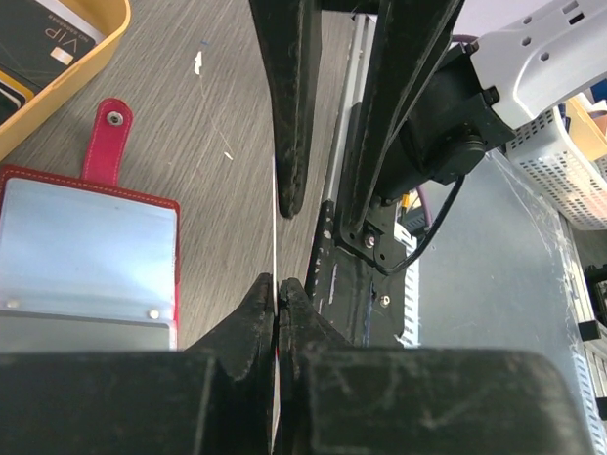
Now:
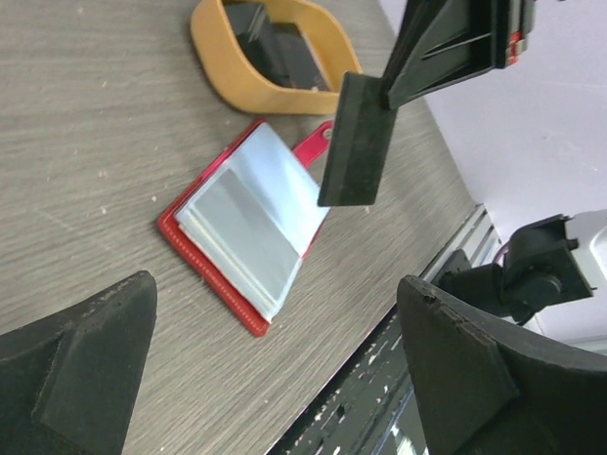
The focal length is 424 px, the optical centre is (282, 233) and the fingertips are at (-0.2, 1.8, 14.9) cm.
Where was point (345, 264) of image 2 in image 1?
[234, 256]
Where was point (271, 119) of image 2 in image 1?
[18, 156]
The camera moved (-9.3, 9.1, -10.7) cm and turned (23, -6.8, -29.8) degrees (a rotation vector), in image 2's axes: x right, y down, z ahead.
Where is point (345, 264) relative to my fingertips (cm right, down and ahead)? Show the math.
In image 1: (234, 256)
Lens distortion: small
Corrected for the turn = (234, 256) rotated by (-23, 6.8, 29.8) degrees = (229, 414)
Shift in y = 414 - 264 = 150 px
Pixels from centre = 414 - 233 = 181 px
Depth = (focal length * move down - pixels from centre * move ahead) / shift = (424 * 9.1 - 181 * (-10.7)) / 150 = (3858.4 - (-1936.7)) / 150 = 5795.1 / 150 = 38.6 cm
Right of the camera = (x - centre x) * depth / focal length = (345 - 282) * 38.6 / 424 = 5.7 cm
Down from the camera = (y - centre y) * depth / focal length = (264 - 233) * 38.6 / 424 = 2.8 cm
From the fingertips = (right, down, depth) - fingertips = (5.7, 2.8, 38.6) - (-0.2, 1.8, 14.9) = (5.9, 1.0, 23.7) cm
Between the fingers? no
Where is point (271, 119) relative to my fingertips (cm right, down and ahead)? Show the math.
In image 1: (18, 156)
Lens distortion: small
Corrected for the turn = (18, 156) rotated by (-23, 6.8, 29.8) degrees = (115, 222)
Shift in x = 115 - 271 = -156 px
Pixels from centre = 115 - 282 = -167 px
Depth = (focal length * move right - pixels from centre * move ahead) / shift = (424 * (-9.3) - (-167) * (-10.7)) / (-156) = (-3943.2 - 1786.9) / (-156) = -5730.1 / (-156) = 36.7 cm
Right of the camera = (x - centre x) * depth / focal length = (271 - 282) * 36.7 / 424 = -1.0 cm
Down from the camera = (y - centre y) * depth / focal length = (119 - 233) * 36.7 / 424 = -9.9 cm
From the fingertips = (right, down, depth) - fingertips = (-1.0, -9.9, 36.7) - (-0.2, 1.8, 14.9) = (-0.8, -11.7, 21.8) cm
Between the fingers? no
